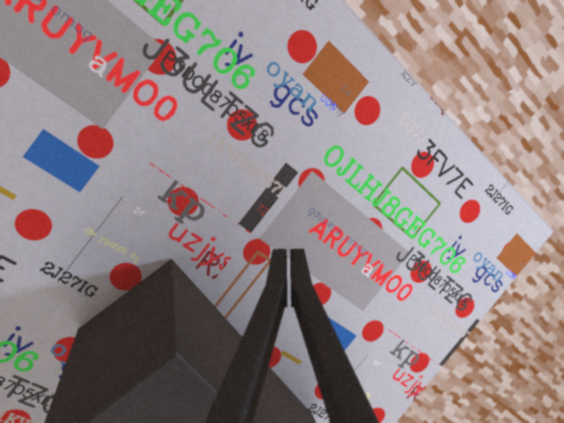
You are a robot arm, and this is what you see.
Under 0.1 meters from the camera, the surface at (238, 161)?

No

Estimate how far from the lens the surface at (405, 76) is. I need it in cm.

Approx. 24.2 centimeters

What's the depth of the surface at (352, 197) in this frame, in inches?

Approx. 10.0 inches

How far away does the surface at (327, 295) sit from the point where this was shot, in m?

Approx. 0.269 meters

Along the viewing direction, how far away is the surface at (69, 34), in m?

Approx. 0.191 meters

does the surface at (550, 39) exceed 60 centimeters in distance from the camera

Yes

